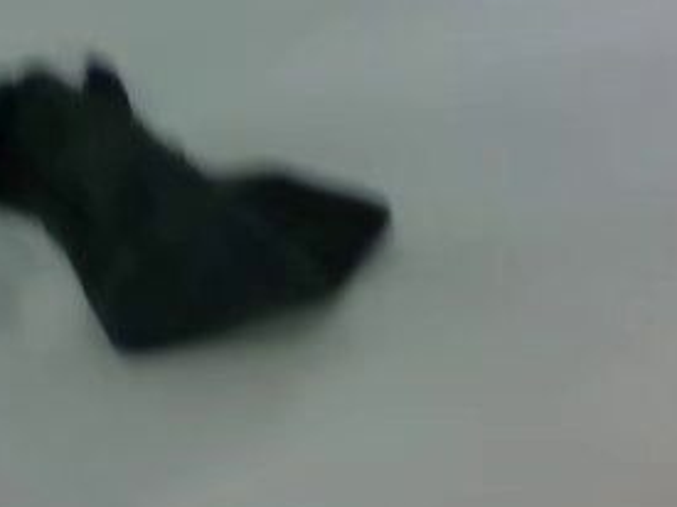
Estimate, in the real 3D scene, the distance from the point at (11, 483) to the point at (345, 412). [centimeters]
around 9.3 cm

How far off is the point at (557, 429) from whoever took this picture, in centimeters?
around 40.8 cm

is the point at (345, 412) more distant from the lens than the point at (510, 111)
nope

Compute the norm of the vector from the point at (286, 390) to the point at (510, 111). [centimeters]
around 16.8 cm

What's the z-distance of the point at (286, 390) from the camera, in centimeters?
around 41.5 cm

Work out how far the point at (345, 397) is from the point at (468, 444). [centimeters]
around 3.6 cm

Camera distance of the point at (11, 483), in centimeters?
around 38.2 cm

